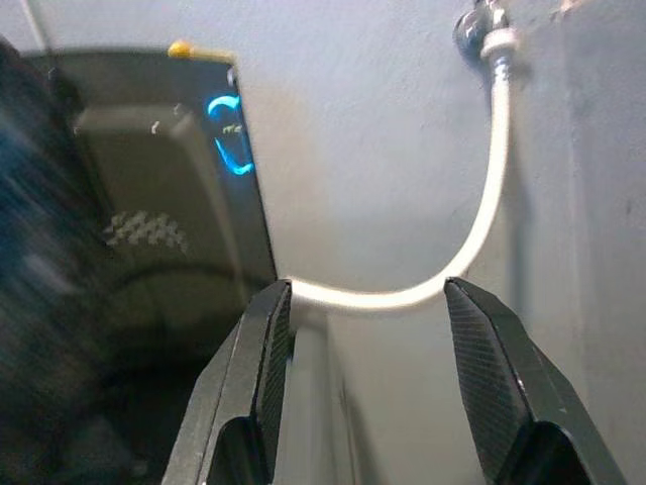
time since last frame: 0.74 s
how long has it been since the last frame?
it's been 0.74 s since the last frame.
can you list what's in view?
there's a white hose, a metal wall fitting, a grey wall, a dark glossy panel with a glowing blue light, and two black gripper jaws.
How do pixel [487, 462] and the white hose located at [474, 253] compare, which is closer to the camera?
pixel [487, 462]
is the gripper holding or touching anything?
the white hose runs between its open jaws and looks to be at their tips, but it isn't clearly gripped.
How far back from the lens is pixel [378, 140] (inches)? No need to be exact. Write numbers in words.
nineteen inches
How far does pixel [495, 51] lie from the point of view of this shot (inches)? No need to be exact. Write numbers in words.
seventeen inches
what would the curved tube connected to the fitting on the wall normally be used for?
it's normally used to carry water from the wall fitting to a fixture or appliance.
